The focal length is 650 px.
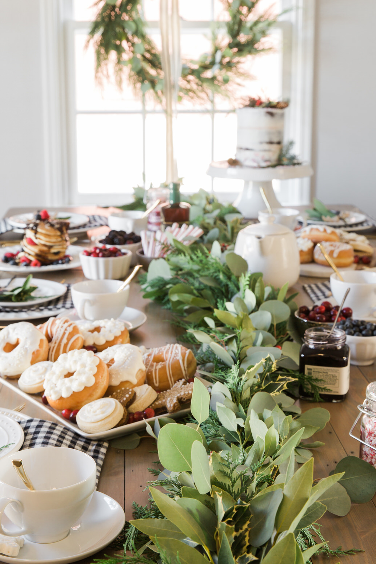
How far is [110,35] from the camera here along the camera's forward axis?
307 cm

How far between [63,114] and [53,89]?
0.14m

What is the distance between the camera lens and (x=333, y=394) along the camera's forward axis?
0.94 meters

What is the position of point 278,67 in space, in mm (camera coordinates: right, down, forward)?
(473, -1120, 3351)

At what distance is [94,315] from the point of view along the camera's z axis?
3.99 ft

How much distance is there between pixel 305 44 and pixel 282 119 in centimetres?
131

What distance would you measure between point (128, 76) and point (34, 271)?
71.2 inches

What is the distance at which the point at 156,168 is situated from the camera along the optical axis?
3.48 metres

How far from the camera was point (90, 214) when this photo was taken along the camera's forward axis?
96.9 inches

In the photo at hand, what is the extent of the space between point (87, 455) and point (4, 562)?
0.39 feet

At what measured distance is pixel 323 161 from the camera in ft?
11.1

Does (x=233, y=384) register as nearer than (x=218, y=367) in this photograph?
Yes

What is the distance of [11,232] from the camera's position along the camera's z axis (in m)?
2.17

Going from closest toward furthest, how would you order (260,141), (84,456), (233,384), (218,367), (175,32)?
(84,456) → (233,384) → (218,367) → (260,141) → (175,32)

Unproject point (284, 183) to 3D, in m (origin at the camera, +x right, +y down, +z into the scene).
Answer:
(0.52, -0.54, 3.53)

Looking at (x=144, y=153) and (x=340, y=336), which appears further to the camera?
(x=144, y=153)

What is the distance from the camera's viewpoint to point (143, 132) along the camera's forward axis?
11.3ft

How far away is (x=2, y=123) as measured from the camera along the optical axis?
3.32 meters

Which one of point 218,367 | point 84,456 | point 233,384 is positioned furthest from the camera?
point 218,367

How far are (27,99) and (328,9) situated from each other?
5.23 ft

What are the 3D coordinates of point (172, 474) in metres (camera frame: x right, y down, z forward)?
(-0.02, 0.19, 0.64)

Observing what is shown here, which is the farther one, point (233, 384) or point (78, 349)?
point (78, 349)

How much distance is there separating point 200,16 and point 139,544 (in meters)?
3.12
